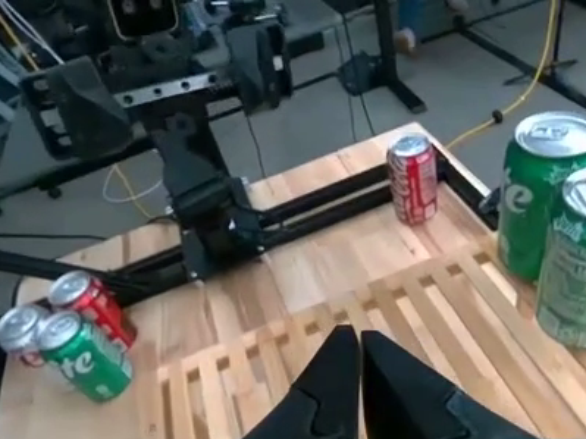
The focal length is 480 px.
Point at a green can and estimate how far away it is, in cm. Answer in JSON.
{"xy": [554, 147], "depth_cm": 31.0}
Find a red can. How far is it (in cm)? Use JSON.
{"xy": [81, 294], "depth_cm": 58.1}
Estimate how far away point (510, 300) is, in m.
0.384
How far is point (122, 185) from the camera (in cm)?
266.4
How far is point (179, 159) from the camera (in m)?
0.619
